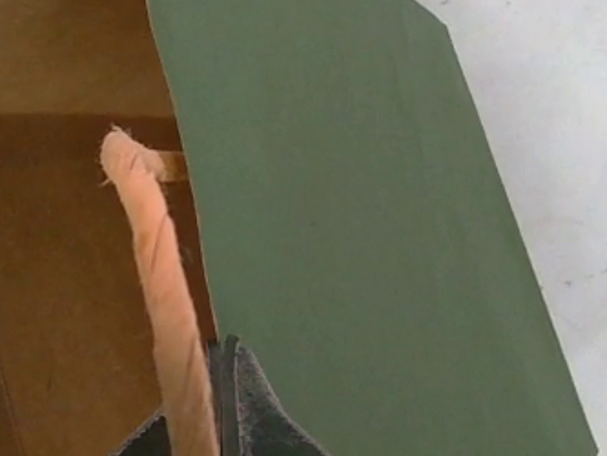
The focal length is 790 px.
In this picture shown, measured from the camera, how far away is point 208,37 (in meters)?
0.16

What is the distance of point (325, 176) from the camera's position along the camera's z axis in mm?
192

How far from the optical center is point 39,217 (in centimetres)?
25.1

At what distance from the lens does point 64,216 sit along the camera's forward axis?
0.844 ft

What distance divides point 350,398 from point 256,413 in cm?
6.4

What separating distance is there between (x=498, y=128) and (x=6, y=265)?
0.33m

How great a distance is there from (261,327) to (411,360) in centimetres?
6.3

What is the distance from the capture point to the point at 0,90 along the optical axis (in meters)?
0.23

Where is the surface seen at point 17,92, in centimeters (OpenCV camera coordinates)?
(-8.9, -4.2, 23.8)

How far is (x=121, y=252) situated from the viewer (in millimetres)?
266

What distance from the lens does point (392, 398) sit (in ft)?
0.60

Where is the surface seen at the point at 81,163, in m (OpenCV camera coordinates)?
(-0.076, -0.022, 0.264)

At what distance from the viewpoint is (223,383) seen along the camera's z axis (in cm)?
11.8

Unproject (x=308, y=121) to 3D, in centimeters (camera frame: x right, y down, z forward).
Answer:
(0.1, -2.6, 19.3)

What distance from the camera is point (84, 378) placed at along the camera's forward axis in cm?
24.5
